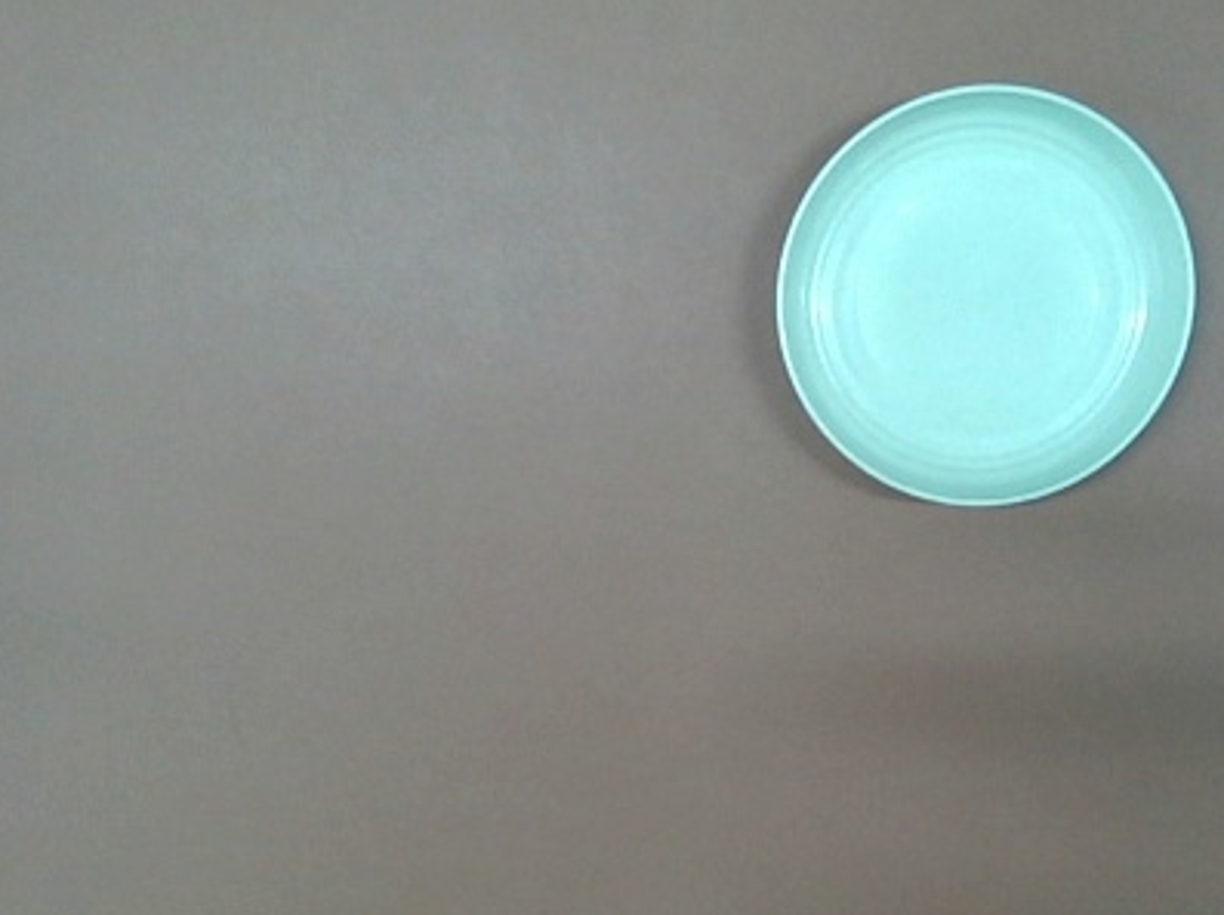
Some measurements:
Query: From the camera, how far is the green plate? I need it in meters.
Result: I'd estimate 0.594 m.
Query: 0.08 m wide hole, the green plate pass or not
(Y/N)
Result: N
